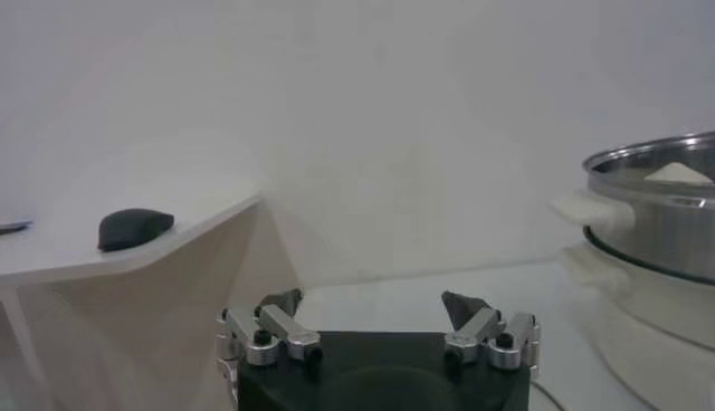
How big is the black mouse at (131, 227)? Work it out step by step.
Actual size: about 9.0 cm
Endpoints: (99, 234), (173, 219)
Size in the image = sqrt((173 - 99)^2 + (234 - 219)^2) = 76 px
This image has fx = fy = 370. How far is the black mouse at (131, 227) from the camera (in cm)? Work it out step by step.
Depth = focal length * actual size / size in the image = 370 * 9.0 / 76 = 43.8 cm
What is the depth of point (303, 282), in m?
0.742
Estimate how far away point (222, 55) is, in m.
0.646
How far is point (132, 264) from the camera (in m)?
0.399
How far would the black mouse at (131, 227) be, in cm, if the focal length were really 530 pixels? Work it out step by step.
Depth = focal length * actual size / size in the image = 530 * 9.0 / 76 = 62.8 cm
